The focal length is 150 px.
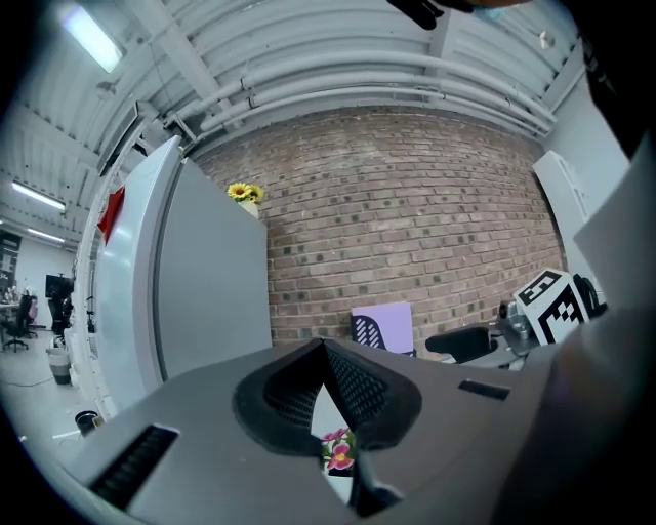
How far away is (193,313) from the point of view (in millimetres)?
289

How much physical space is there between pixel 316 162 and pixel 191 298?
0.951 metres

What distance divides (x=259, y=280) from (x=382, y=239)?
23.70 inches

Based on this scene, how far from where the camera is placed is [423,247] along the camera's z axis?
0.696 meters

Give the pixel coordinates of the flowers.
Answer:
(337,449)

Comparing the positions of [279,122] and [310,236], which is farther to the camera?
[279,122]

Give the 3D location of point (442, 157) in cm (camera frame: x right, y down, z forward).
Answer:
(77.2, -70.1, 77.4)

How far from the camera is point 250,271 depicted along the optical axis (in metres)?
0.572

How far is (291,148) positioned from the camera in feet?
3.046

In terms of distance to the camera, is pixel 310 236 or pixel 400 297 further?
pixel 310 236

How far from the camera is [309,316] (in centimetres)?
71.6

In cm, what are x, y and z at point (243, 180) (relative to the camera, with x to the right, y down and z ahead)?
(-58.1, -56.6, 93.3)

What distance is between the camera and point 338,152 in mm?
866

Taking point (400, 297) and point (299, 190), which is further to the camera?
point (299, 190)

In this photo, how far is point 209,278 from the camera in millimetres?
362

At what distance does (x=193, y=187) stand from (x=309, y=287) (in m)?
0.600

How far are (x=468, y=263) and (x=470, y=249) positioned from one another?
0.256 ft

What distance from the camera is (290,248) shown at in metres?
0.788
